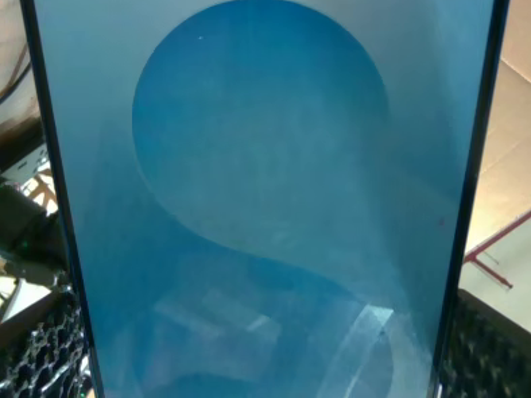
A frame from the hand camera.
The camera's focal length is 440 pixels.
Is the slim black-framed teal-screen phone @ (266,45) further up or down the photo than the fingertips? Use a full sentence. The slim black-framed teal-screen phone @ (266,45) is further up in the photo.
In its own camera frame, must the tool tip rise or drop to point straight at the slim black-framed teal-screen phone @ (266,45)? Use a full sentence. Per the wrist feed, pointing the jaws at the slim black-framed teal-screen phone needs a move up.
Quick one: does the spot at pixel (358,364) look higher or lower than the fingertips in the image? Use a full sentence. In the image, the spot at pixel (358,364) appears lower than the fingertips.
